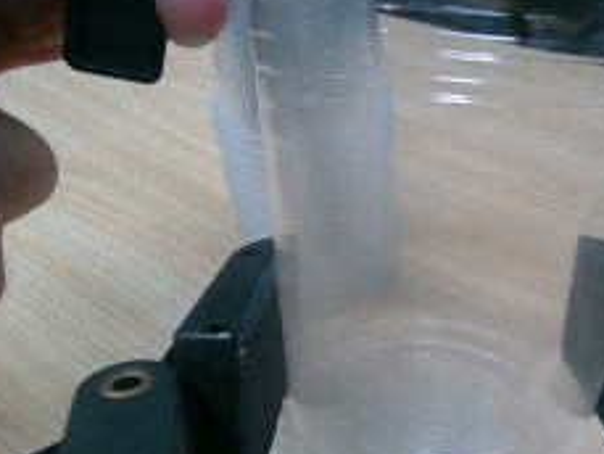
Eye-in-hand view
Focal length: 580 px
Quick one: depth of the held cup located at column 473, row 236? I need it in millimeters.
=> roughly 72 mm
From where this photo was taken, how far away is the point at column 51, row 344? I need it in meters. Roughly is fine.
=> roughly 0.26 m
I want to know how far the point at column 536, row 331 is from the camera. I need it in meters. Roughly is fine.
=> roughly 0.08 m
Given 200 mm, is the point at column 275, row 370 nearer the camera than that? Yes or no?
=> yes
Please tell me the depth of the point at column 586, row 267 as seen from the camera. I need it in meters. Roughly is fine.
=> roughly 0.07 m
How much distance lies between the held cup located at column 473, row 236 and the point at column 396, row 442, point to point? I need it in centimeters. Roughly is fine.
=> roughly 4 cm
